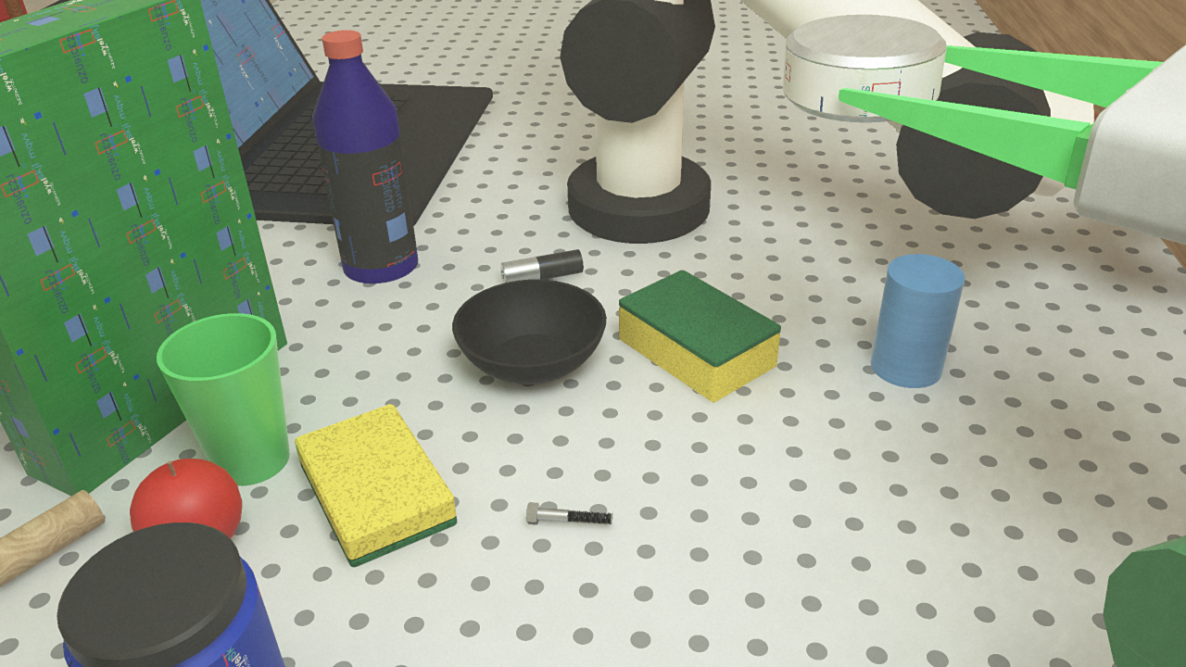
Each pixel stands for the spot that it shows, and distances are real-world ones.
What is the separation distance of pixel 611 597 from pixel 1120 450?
1.205 ft

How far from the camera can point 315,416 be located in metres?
0.699

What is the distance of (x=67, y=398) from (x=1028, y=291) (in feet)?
2.413

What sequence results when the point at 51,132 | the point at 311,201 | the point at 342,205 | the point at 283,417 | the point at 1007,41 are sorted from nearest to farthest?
the point at 51,132 → the point at 283,417 → the point at 1007,41 → the point at 342,205 → the point at 311,201

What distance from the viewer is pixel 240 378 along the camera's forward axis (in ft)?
1.920

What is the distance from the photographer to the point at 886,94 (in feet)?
1.580

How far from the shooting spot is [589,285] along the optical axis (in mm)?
836

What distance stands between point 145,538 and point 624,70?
0.539 metres

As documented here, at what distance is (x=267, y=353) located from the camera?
59.7 centimetres

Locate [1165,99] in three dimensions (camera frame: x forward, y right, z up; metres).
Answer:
(0.404, 0.241, 0.099)

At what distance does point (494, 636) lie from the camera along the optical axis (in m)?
0.539

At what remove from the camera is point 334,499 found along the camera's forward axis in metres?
0.594

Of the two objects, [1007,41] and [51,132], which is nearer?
[51,132]

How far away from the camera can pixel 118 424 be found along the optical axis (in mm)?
644

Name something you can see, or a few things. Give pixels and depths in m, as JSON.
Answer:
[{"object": "sponge", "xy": [699, 334], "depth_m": 0.705}, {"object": "battery", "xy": [543, 267], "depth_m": 0.831}]

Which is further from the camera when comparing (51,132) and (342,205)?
(342,205)

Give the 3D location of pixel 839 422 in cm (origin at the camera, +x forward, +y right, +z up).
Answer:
(68.1, 17.5, -6.4)

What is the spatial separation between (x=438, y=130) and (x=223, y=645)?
77.0 centimetres
